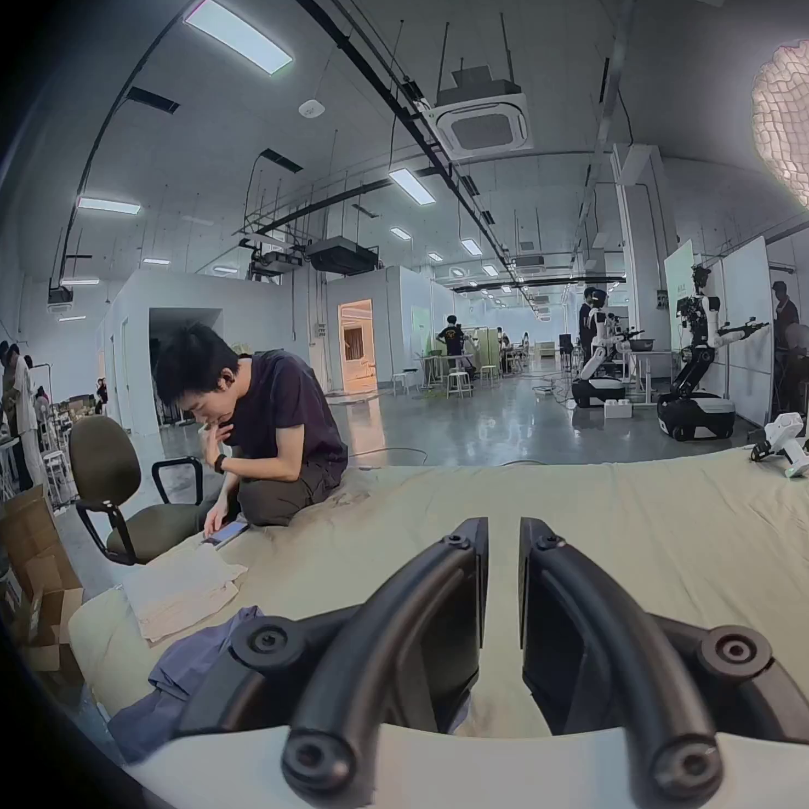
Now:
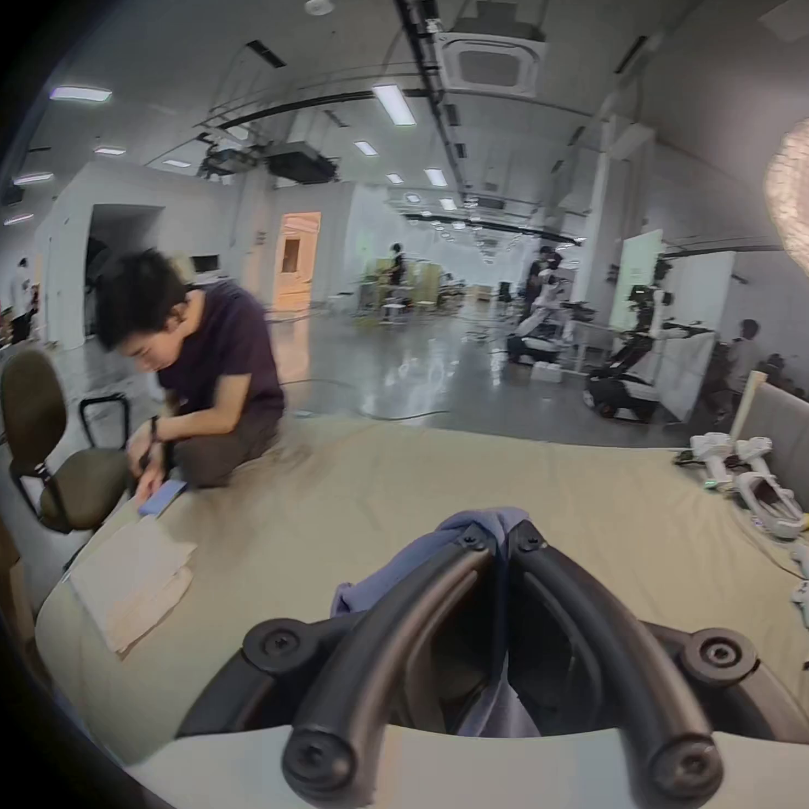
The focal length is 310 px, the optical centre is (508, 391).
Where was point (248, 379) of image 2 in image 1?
[302, 430]
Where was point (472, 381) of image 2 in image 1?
[549, 432]
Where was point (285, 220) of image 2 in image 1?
[341, 311]
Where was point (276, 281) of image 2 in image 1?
[343, 368]
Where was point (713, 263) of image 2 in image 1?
[749, 257]
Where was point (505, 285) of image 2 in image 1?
[565, 338]
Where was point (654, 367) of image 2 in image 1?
[724, 379]
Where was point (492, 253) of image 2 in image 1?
[545, 309]
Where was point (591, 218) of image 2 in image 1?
[626, 250]
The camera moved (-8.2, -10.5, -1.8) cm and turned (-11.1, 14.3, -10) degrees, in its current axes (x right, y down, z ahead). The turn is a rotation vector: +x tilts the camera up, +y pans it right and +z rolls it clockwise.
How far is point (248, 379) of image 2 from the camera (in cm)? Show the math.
Same point in image 1: (302, 430)
Lens distortion: too large to triangulate
Estimated depth ≈ 56.6 cm
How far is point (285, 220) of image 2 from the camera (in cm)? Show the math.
Same point in image 1: (341, 311)
Lens distortion: too large to triangulate
Estimated depth ≈ 502.9 cm
